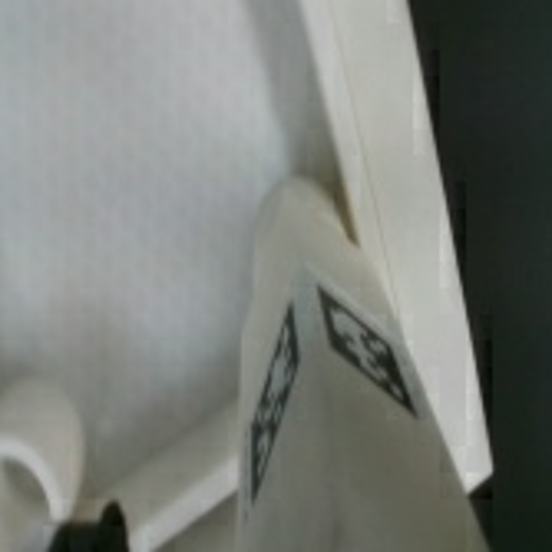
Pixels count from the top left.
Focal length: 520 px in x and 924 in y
Now determine: point (378, 120) or point (34, 335), which is farther from the camera? Reply in plain English.
Looking at point (378, 120) and point (34, 335), the one further back is point (34, 335).

Distance from camera: which is greater, point (166, 322) or point (414, 183)? Reply in plain English.
When point (166, 322) and point (414, 183) are compared by camera distance, the farther is point (166, 322).

Can you tell how far point (418, 107) is from the camera? Reply in plain English.
Relative to the camera, point (418, 107) sits at a depth of 6.1 inches.

